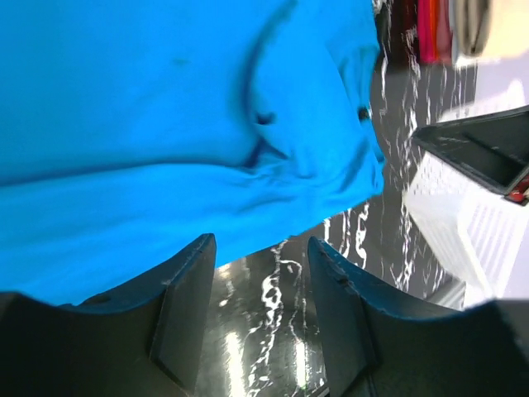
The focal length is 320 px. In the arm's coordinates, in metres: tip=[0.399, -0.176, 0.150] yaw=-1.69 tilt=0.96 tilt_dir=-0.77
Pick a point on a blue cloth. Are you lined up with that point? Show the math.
Blue cloth: at (136, 150)
Where the gripper would land, going straight down: (151, 205)
Offset right in the picture: about -0.009 m
Offset up in the picture: about 0.041 m
Picture right, in the arm's axes = (cos(yaw), sin(yaw)) = (cos(-1.69), sin(-1.69)) = (-0.119, -0.993)
Picture up, in the arm's axes = (-sin(yaw), cos(yaw)) = (0.993, -0.119)
Move = offset right * picture right + offset up * picture up = -0.009 * (-0.119, -0.993) + 0.041 * (0.993, -0.119) = (0.042, 0.004) m
Goal = tip + move = (0.399, -0.176) + (0.042, 0.004) = (0.441, -0.172) m
Distance to move = sqrt(0.042^2 + 0.004^2) = 0.042 m
Lined up (within 0.02 m)? 0.042 >= 0.02, so no
